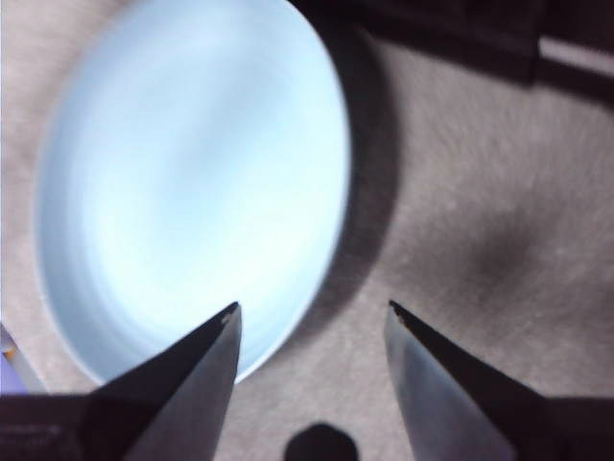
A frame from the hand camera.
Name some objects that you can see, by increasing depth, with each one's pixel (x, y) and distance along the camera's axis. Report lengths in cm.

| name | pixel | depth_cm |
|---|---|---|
| black plastic object | [567, 44] | 13.2 |
| light blue bowl | [196, 162] | 23.0 |

